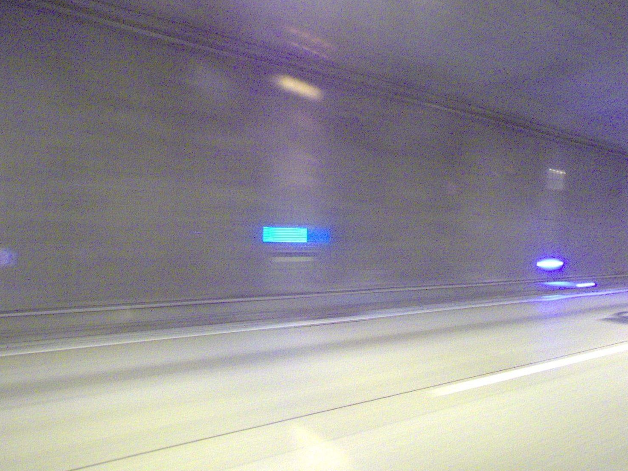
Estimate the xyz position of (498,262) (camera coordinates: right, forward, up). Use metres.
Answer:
(5.79, 13.13, -0.82)

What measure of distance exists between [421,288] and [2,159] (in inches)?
362

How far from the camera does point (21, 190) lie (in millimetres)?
6611

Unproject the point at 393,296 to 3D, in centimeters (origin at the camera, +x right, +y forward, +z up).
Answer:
(185, 975, -137)

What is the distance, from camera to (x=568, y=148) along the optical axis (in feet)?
49.2

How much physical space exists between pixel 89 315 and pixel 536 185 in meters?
13.5

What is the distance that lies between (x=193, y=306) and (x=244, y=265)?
4.24 feet

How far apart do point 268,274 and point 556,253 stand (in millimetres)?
11403

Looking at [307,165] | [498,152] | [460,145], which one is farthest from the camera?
[498,152]

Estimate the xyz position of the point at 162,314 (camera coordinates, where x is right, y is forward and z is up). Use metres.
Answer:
(-2.67, 7.40, -1.34)

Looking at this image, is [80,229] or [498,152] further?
[498,152]

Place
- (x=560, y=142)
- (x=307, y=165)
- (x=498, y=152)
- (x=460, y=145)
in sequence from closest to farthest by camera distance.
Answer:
(x=307, y=165) → (x=460, y=145) → (x=498, y=152) → (x=560, y=142)

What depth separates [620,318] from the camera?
7.97 metres

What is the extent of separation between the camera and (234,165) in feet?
27.7

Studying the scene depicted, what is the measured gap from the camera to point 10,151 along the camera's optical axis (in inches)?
256

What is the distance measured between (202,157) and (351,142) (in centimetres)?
359

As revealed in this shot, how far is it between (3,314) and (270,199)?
4.96 m

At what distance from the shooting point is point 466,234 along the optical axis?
1222 cm

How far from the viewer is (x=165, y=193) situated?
7767 millimetres

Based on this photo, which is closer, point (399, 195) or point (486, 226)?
point (399, 195)

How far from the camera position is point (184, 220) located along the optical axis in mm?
7962

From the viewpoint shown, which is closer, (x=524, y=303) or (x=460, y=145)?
(x=524, y=303)

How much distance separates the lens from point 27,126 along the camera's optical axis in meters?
6.58
